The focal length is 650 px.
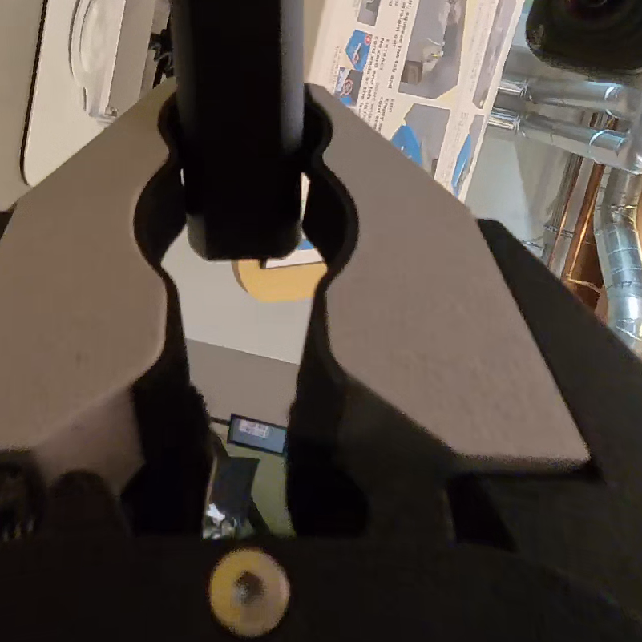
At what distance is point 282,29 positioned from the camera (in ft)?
0.294

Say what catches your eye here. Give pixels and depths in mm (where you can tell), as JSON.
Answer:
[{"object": "clear hook", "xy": [79, 13]}, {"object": "switch", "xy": [238, 46], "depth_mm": 90}]

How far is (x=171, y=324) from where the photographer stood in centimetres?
7.7

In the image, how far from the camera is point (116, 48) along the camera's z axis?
521 millimetres

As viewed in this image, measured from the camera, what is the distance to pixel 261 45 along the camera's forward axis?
9.1cm

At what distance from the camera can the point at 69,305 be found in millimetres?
77
